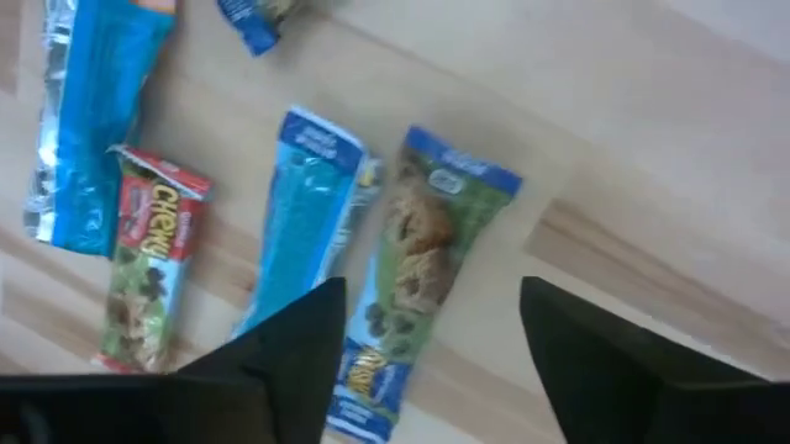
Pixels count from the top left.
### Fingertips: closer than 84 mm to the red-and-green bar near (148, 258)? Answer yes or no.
No

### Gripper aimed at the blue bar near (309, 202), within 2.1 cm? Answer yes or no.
No

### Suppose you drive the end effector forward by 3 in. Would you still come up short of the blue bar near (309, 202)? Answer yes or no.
No

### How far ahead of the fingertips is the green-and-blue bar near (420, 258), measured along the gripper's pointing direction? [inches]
1.3 in from the fingertips.

